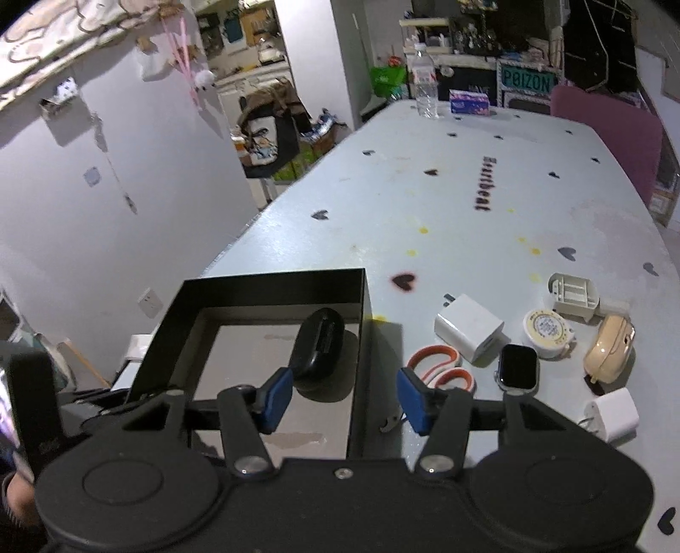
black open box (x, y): (272, 283)
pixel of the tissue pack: (468, 101)
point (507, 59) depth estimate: 128.3 cm
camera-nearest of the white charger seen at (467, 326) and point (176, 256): The white charger seen at (467, 326)
